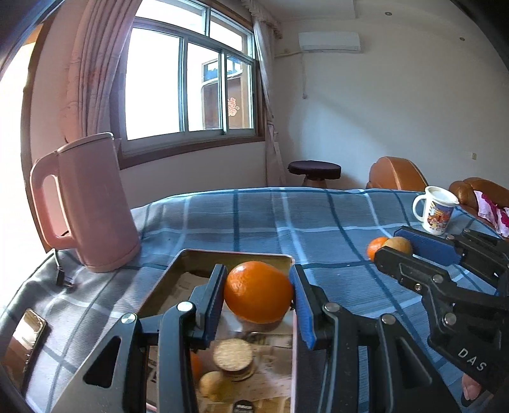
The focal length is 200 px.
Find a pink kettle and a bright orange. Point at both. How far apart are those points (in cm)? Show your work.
Pink kettle: at (98, 246), depth ≈ 24.7 cm
Bright orange: at (258, 293), depth ≈ 9.3 cm
Offset across the image ≈ 26.7 cm
Depth offset = 24.7 - 9.3 = 15.4 cm
Total distance = sqrt(offset across the image^2 + depth offset^2) = sqrt(26.7^2 + 15.4^2) = 30.8 cm
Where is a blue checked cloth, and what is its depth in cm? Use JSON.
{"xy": [326, 228], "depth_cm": 36.8}
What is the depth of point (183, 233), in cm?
35.9
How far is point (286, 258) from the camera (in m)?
0.232
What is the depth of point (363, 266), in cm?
26.8
